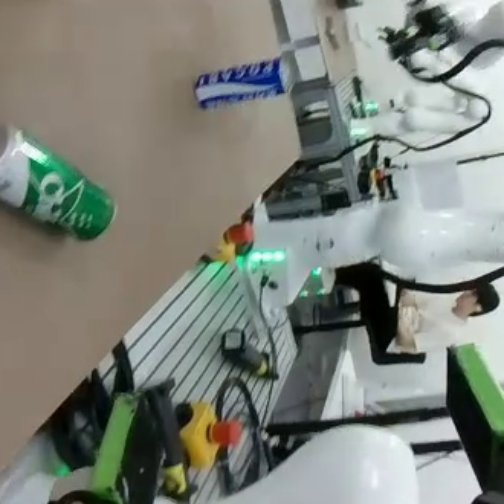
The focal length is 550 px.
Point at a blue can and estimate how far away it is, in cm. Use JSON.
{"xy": [257, 81], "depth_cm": 75.5}
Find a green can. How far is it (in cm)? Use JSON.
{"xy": [9, 162], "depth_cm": 35.9}
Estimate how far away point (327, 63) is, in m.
2.674
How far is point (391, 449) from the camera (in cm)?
42.3
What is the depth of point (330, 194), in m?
3.203
